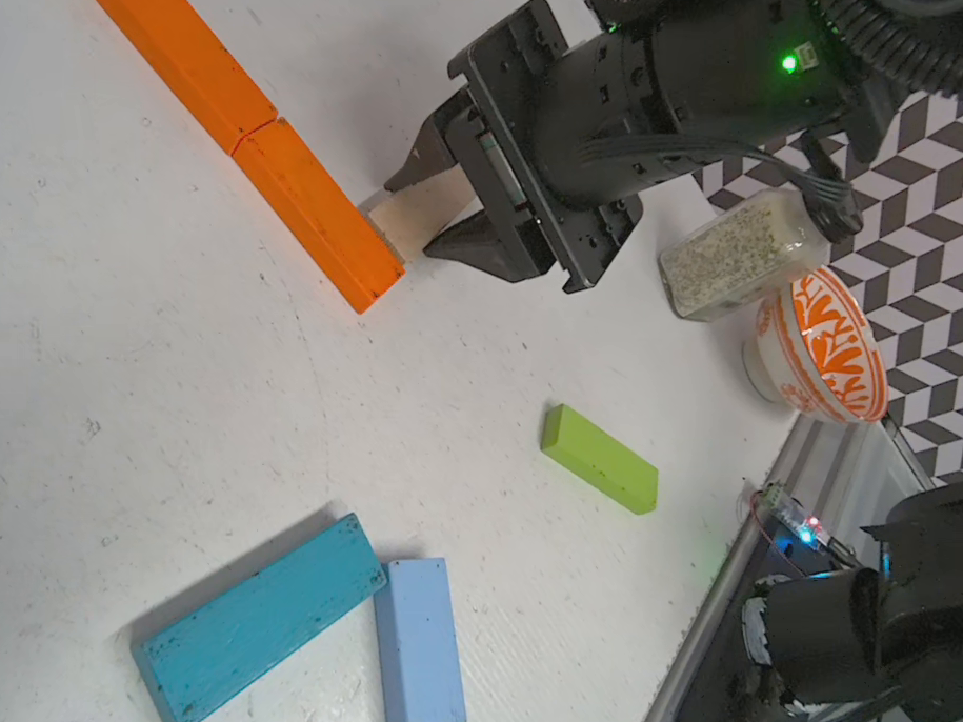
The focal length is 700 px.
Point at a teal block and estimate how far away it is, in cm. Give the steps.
Pixel: (220, 648)
Edge pixels: (150, 693), (376, 557)
Span in pixels = √((376 - 150)² + (693 - 557)²) = 264 px
Physical span ≈ 9.2 cm
Distance from the camera = focal length · physical span / span in pixels = 700 · 9.2 / 264 = 24.4 cm
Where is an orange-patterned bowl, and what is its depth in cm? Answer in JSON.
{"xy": [809, 355], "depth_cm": 44.9}
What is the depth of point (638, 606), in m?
0.368
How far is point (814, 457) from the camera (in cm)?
51.7
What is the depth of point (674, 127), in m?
0.235
